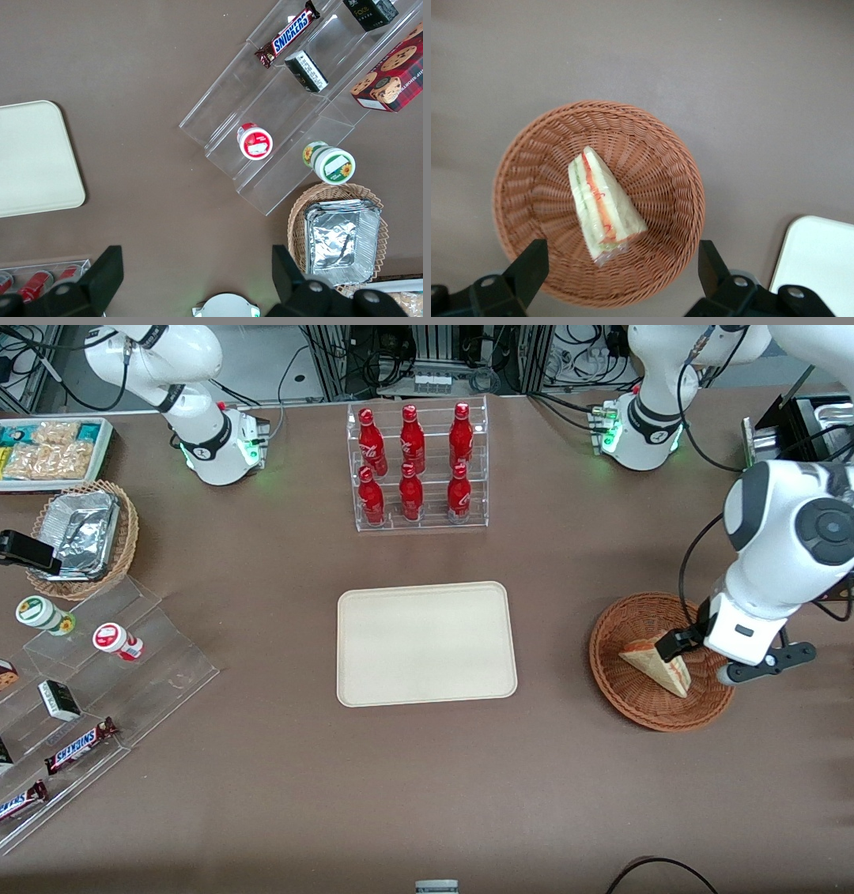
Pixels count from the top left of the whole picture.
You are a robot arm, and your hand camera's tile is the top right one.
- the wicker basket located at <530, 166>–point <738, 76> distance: 13.3 inches
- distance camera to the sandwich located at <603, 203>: 11.9 inches
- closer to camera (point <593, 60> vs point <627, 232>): point <627, 232>
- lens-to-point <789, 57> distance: 15.0 inches
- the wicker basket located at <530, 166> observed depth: 14.8 inches
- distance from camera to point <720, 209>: 15.9 inches
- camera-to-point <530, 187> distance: 15.3 inches
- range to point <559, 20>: 14.8 inches
